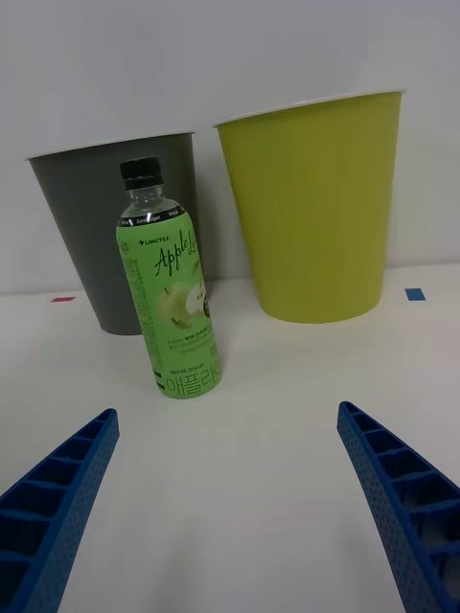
The estimated width of the green plastic bottle is 6 cm.
Lengthwise, the green plastic bottle comes in at around 21 cm.
A straight line from the green plastic bottle seen at (170, 287) to the light green bin seen at (311, 206) would be 17 cm long.
